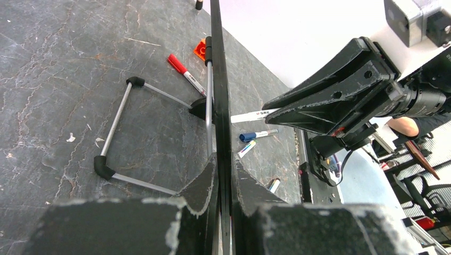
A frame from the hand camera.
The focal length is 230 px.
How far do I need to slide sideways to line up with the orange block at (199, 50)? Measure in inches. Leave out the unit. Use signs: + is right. -2.4
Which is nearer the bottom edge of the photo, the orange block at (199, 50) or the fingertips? the fingertips
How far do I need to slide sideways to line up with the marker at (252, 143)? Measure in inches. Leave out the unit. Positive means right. 1.8
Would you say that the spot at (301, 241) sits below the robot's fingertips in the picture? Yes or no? yes
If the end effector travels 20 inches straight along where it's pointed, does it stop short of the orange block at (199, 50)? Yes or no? no
